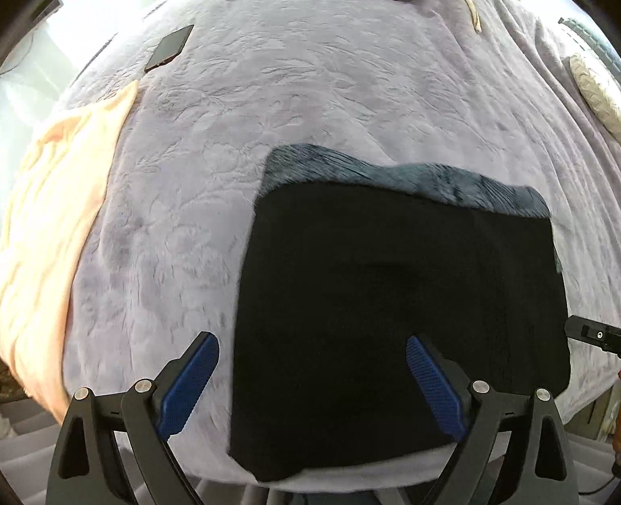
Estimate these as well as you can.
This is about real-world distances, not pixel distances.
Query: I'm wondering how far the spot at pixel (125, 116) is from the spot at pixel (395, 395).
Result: 0.470 m
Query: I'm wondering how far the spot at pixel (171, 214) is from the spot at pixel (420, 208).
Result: 0.226 m
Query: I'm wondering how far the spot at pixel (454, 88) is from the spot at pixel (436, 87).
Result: 0.040 m
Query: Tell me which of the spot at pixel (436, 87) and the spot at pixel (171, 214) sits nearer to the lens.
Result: The spot at pixel (171, 214)
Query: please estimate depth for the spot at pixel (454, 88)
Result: 0.275 m
